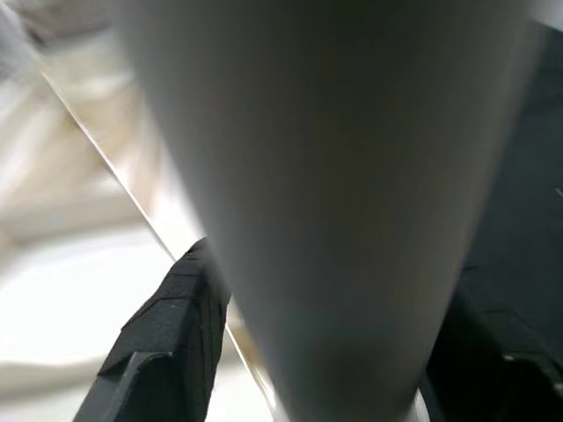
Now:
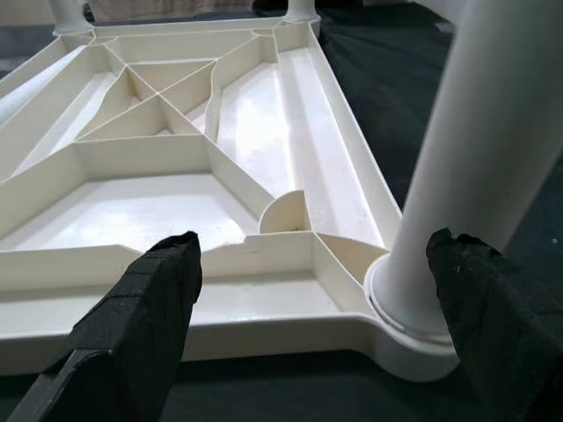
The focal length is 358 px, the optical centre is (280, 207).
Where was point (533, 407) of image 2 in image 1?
on the gripper
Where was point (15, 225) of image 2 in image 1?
out of view
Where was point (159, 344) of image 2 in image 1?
on the gripper
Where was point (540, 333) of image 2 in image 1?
on the gripper
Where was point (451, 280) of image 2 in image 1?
on the gripper
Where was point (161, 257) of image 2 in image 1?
on the gripper
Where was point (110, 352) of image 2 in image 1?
on the gripper
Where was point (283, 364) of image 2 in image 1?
out of view
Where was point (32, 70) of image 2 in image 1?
out of view
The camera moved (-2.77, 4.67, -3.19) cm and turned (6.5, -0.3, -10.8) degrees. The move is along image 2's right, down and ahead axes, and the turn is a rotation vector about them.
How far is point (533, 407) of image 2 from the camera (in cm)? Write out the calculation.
Match in image 1: it moves with the camera, so can't triangulate
Depth ≈ 6.1 cm
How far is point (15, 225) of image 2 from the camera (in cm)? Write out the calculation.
Match in image 1: out of view, so can't triangulate
Depth ≈ 22.9 cm
